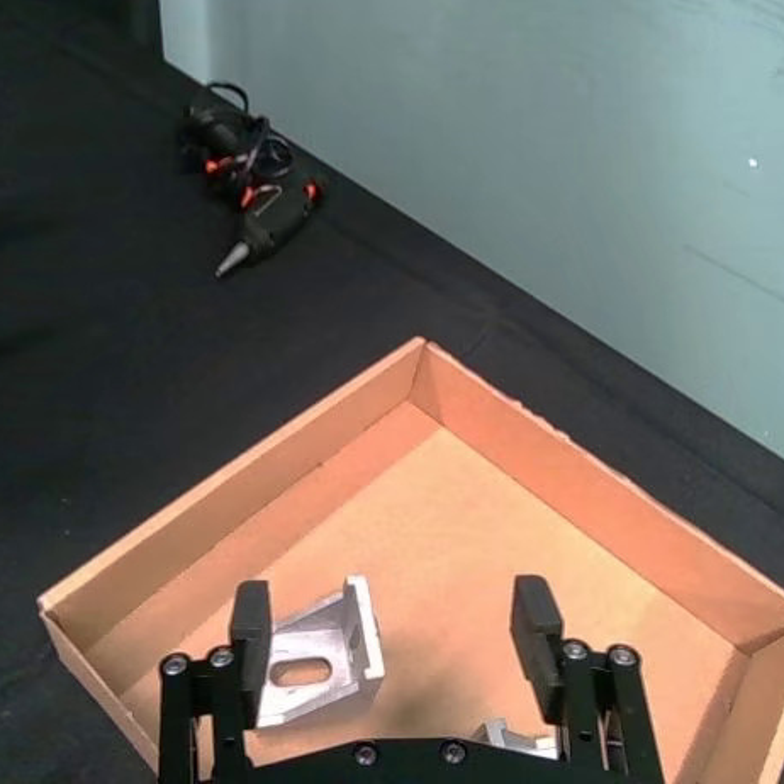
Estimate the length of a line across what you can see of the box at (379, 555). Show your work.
Real size ~ 24.3 cm
Endpoints: (113, 546), (752, 568)
Apparent size = sqrt((752 - 113)**2 + (568 - 546)**2) = 639 px
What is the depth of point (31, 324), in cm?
34.1
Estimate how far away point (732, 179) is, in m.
0.564
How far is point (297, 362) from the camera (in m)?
0.355
